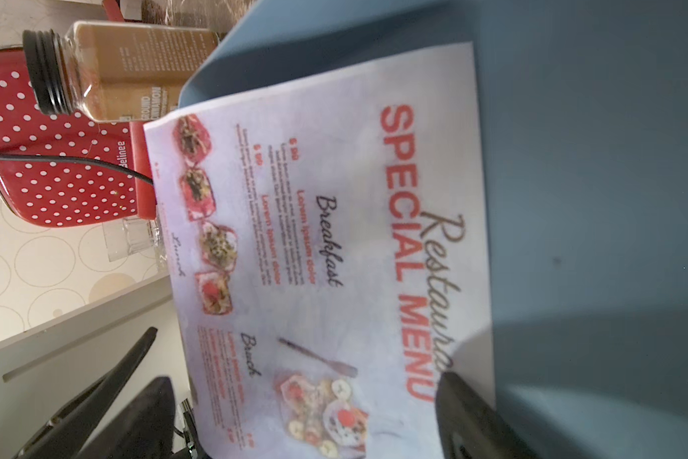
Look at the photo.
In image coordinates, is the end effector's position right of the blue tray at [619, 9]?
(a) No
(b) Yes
a
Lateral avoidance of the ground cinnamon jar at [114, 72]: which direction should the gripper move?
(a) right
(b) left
a
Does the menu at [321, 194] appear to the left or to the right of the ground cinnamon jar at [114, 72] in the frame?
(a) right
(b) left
a
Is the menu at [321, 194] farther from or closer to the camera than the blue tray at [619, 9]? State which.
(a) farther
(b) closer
a
